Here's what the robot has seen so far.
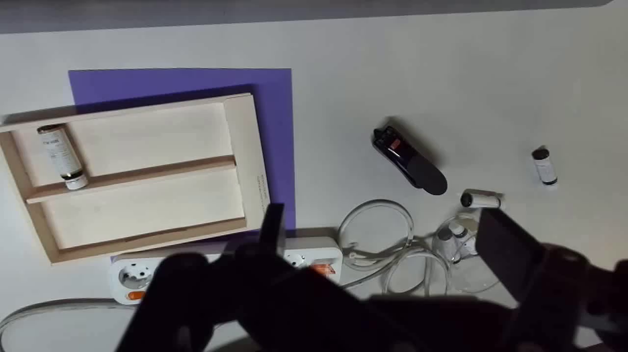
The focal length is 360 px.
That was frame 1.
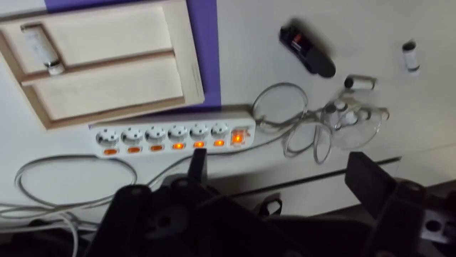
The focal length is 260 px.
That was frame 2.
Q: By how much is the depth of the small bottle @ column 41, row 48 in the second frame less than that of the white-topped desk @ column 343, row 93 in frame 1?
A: 3.8 inches
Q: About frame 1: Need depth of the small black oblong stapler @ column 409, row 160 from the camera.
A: around 19.9 inches
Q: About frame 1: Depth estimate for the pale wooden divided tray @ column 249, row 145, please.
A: around 18.5 inches
